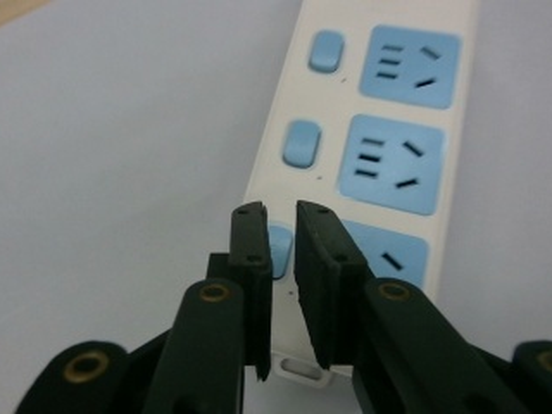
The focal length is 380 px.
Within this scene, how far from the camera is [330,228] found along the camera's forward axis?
0.089 m

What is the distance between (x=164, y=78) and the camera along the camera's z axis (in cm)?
19.2

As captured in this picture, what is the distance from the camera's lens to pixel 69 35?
0.205 meters

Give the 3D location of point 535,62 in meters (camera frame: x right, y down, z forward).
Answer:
(0.120, -0.067, 0.181)

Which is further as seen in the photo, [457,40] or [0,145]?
[0,145]

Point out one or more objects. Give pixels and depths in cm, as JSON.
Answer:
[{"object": "small blue switch", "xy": [280, 250], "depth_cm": 13.1}, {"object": "white power strip", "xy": [276, 104], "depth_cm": 14.8}]

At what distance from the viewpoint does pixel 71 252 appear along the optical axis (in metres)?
0.166

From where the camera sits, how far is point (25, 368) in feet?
0.499

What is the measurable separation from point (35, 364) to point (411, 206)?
16.6 centimetres

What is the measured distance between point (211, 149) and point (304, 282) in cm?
10.6

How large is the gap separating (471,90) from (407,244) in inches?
3.73

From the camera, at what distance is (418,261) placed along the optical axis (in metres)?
0.127

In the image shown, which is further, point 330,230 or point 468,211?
point 468,211

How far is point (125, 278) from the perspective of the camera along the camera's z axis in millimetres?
161

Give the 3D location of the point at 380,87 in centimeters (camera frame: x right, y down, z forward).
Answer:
(4.0, -4.6, 14.7)

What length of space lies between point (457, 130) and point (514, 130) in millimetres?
50

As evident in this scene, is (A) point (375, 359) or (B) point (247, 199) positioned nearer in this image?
(A) point (375, 359)

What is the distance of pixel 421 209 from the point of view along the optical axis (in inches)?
5.20
